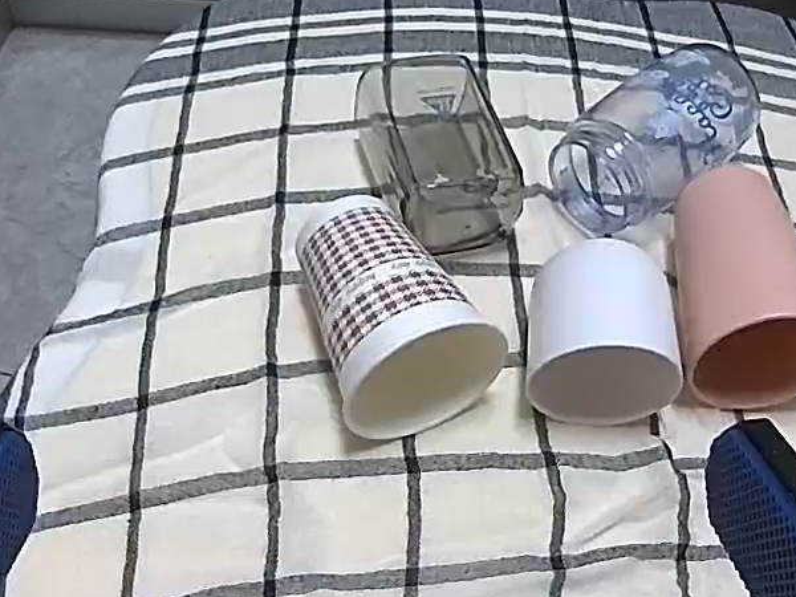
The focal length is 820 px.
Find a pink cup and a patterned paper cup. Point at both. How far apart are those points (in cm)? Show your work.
Pink cup: pixel (752, 316), depth ~ 31.5 cm
Patterned paper cup: pixel (414, 352), depth ~ 31.9 cm
Difference in the image plane ~ 14.5 cm
Depth difference = 31.9 - 31.5 = 0.4 cm
Distance = sqrt(difference in the image plane**2 + depth difference**2) = sqrt(14.5**2 + 0.4**2) = 14.5 cm
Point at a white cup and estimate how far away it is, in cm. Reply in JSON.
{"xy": [605, 364], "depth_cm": 31.9}
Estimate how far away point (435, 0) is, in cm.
56.2
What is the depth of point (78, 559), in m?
0.301
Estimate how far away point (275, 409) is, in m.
0.355
